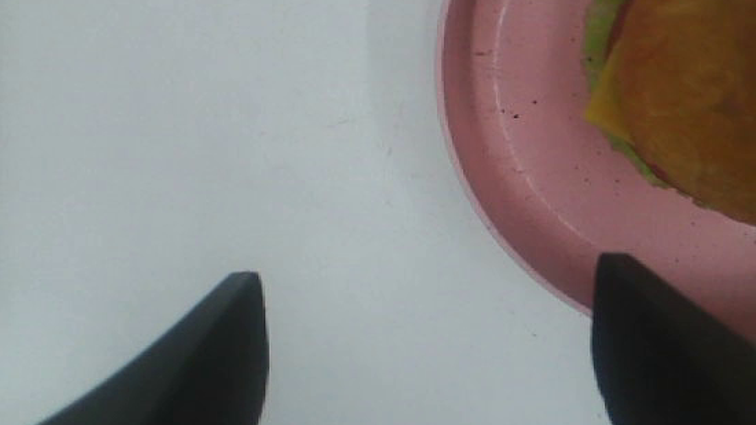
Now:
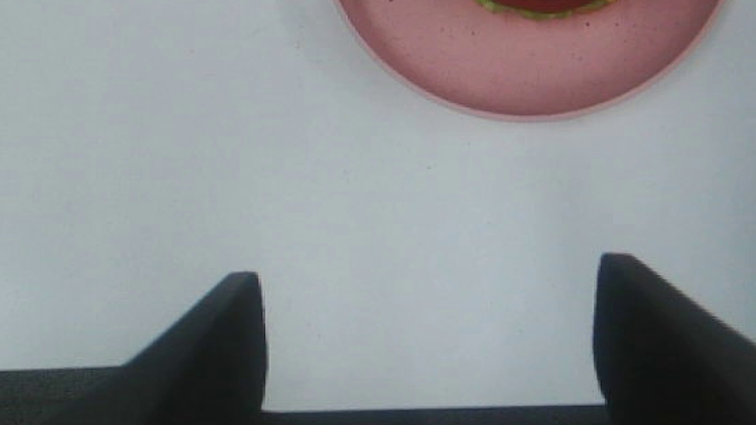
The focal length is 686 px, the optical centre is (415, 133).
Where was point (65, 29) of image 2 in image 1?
[112, 75]
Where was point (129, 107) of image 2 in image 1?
[183, 187]
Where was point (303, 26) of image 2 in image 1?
[399, 125]
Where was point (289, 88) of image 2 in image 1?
[373, 200]
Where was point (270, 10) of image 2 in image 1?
[360, 96]
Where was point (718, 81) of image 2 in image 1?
out of view
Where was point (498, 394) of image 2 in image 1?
out of view
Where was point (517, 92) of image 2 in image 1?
[663, 271]
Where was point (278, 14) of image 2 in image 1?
[370, 103]
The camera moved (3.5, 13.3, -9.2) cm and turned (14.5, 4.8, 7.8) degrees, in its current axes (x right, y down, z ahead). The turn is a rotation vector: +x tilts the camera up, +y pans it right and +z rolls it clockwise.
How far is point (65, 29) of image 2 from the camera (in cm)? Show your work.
Match in image 1: (112, 75)
Lens distortion: small
Without the rotation = (112, 75) rotated by (-14.5, -4.8, -7.8) degrees = (41, 300)
Shift in y = 300 − 29 = 271 px
Pixels from centre = 300 − 133 = 167 px
Depth = (focal length × move down − pixels from centre × move ahead) / shift = (686 × 13.3 − 167 × (-9.2)) / 271 = (9123.8 − (-1536.4)) / 271 = 10660.2 / 271 = 39.3 cm
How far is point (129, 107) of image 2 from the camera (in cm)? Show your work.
Match in image 1: (183, 187)
Lens distortion: small
Without the rotation = (183, 187) rotated by (-14.5, -4.8, -7.8) degrees = (123, 413)
Shift in y = 413 − 107 = 306 px
Pixels from centre = 413 − 133 = 280 px
Depth = (focal length × move down − pixels from centre × move ahead) / shift = (686 × 13.3 − 280 × (-9.2)) / 306 = (9123.8 − (-2576)) / 306 = 11699.8 / 306 = 38.2 cm
